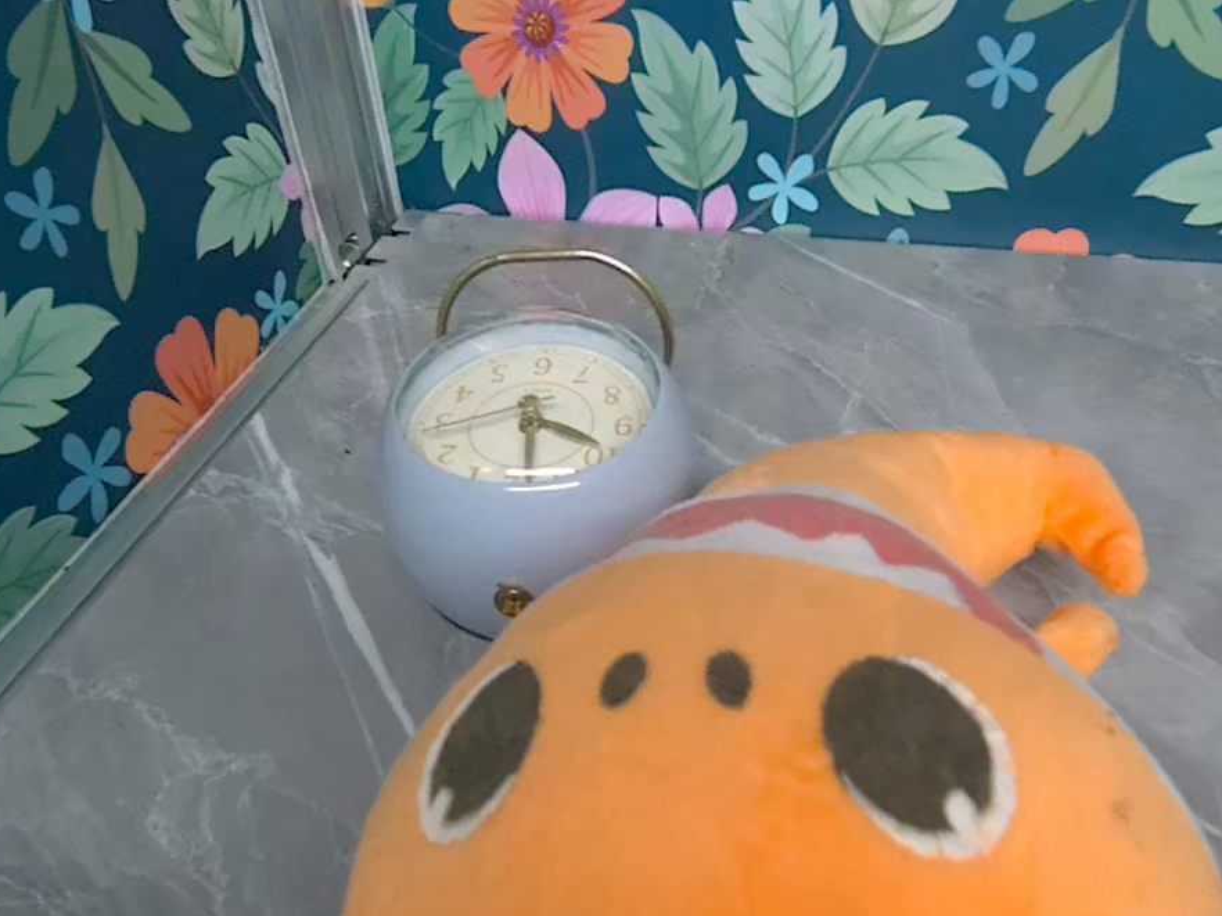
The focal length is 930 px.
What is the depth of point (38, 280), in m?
0.335
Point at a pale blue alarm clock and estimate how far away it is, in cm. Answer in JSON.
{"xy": [536, 471], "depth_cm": 24.0}
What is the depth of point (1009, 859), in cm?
9.9
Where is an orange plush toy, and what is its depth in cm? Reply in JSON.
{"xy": [787, 893], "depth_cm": 9.5}
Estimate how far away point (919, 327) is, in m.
0.366
